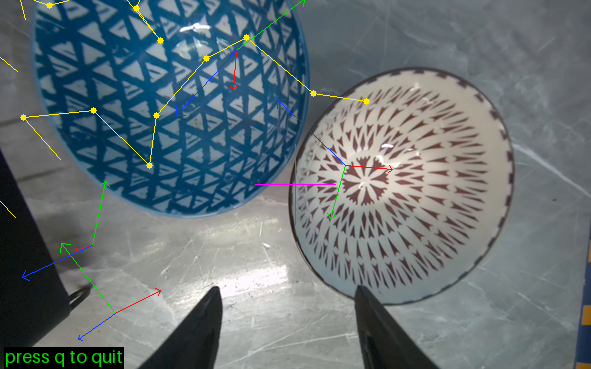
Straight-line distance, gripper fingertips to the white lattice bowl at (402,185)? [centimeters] 10.8 cm away.
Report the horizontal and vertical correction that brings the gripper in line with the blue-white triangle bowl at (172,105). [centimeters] Go 7.3 cm to the left and 6.7 cm up.
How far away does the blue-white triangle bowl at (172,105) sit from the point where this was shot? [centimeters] Roughly 13.3 cm from the viewpoint.
